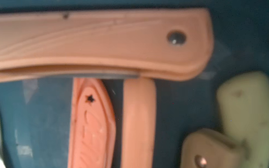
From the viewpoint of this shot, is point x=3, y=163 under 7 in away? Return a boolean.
true
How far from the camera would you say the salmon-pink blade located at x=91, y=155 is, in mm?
80 mm
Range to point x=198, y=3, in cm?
6.7 cm
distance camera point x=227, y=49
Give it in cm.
7.1 cm
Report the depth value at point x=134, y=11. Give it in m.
0.063 m
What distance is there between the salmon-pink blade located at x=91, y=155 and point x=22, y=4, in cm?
6.1 cm
